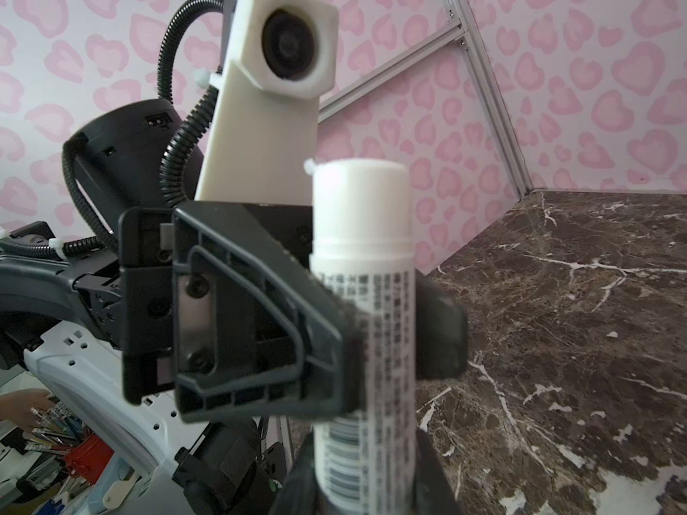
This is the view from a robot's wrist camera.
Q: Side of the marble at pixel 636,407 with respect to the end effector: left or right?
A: Right, judging by the image.
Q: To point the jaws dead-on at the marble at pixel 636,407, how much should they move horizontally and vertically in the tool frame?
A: Move the gripper 26.3 cm right and 18.2 cm down.
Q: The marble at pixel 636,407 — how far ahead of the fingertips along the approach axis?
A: Around 14.3 cm to go.
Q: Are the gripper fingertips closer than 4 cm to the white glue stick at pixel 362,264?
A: no
